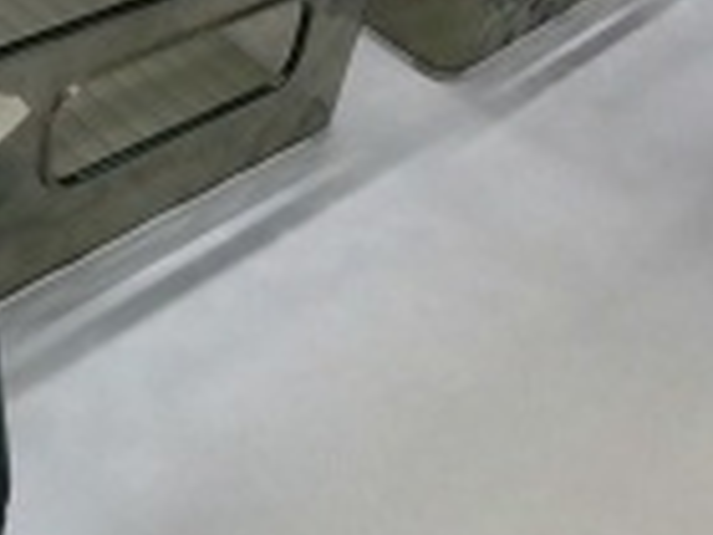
Operator: Depth of point (28, 364) from the viewer?
[a] 125 millimetres [b] 254 millimetres
Robot: [b]
Operator: Depth to point (109, 471), please.
[a] 358 millimetres [b] 240 millimetres
Robot: [b]
Operator: Tell me the distance from the viewpoint to point (654, 298).
[a] 324 millimetres [b] 814 millimetres [c] 513 millimetres [d] 1290 millimetres
Robot: [a]
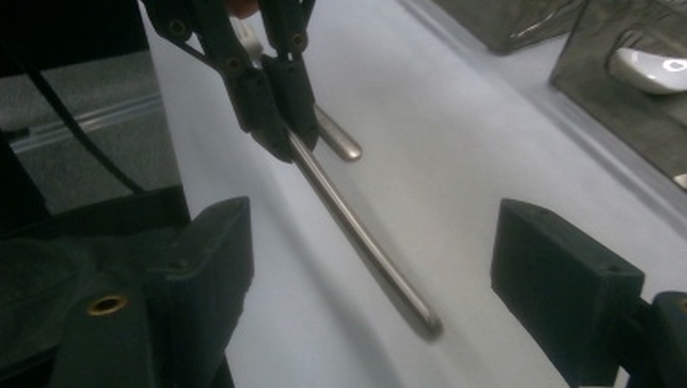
Operator: Depth of point (456, 251) from the viewer?
[a] 426 millimetres [b] 196 millimetres
Robot: [b]
Operator: Depth to point (513, 32), please.
[a] 143 millimetres [b] 72 millimetres [c] 553 millimetres [d] 281 millimetres
Robot: [d]
Operator: Tell me the distance from the viewpoint to point (369, 194).
[a] 218 millimetres [b] 463 millimetres
Robot: [a]
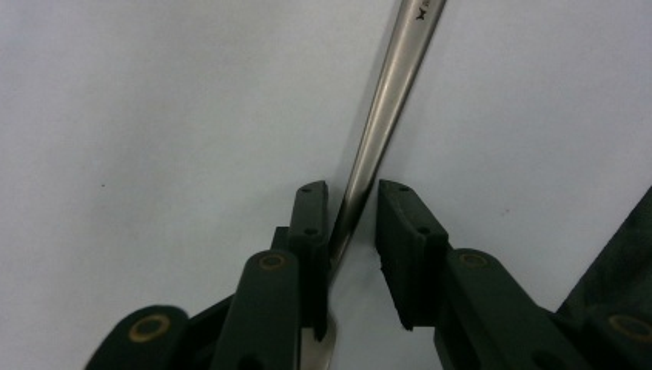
Operator: Depth of point (315, 292) from the viewer?
[a] 31 millimetres [b] 47 millimetres [c] 72 millimetres
Robot: [c]
Operator: Depth to point (144, 250), please.
[a] 110 millimetres [b] 178 millimetres
Robot: [a]
Operator: Tell me the distance from the viewpoint to point (205, 343).
[a] 38 millimetres [b] 24 millimetres [c] 99 millimetres [d] 62 millimetres
Robot: [d]
